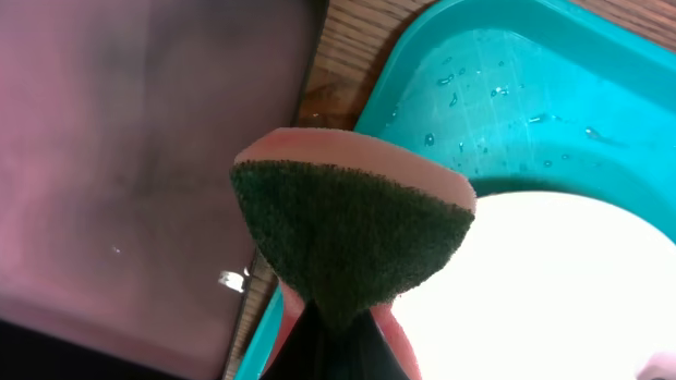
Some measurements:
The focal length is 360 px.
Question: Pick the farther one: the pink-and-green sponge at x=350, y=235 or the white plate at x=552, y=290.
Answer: white plate

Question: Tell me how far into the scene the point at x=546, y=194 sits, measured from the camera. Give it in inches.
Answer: 6.9

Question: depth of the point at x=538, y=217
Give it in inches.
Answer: 7.0

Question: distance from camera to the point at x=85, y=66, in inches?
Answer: 7.1

